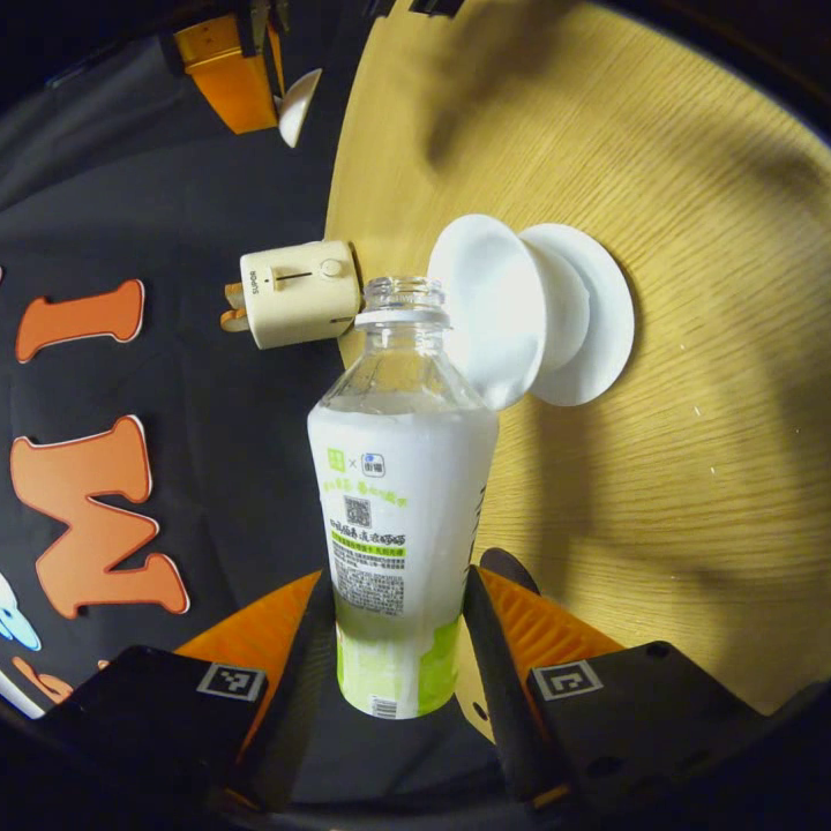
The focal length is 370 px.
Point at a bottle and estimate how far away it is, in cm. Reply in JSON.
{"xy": [402, 423], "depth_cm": 8.9}
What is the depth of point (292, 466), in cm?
55.2
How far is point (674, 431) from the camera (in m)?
0.107
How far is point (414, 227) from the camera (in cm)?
24.9
